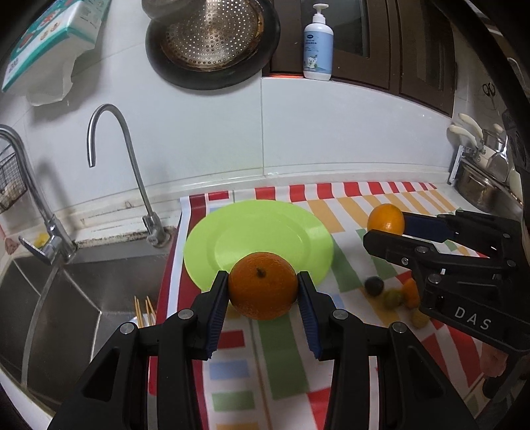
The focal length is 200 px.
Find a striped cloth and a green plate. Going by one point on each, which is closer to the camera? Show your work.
Striped cloth: at (288, 357), depth ≈ 17.9 cm
Green plate: at (258, 232), depth ≈ 33.4 cm
Comparison: 17.9 < 33.4
Answer: striped cloth
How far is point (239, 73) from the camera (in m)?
0.265
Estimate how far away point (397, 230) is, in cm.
12.3
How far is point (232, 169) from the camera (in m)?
0.399
